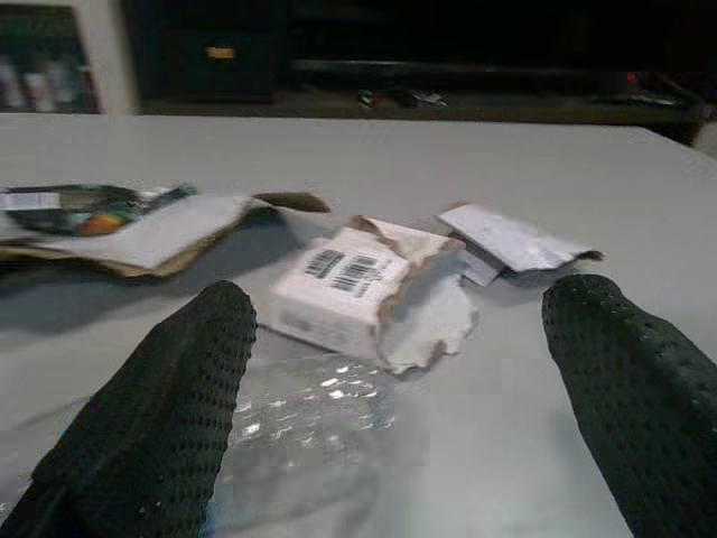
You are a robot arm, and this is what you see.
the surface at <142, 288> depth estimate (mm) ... 273
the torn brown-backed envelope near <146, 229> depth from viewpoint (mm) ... 300
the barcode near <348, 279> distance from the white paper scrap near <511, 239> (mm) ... 123
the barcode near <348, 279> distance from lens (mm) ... 226
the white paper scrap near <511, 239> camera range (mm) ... 290
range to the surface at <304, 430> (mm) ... 187
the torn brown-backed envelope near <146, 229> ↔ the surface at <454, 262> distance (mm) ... 203
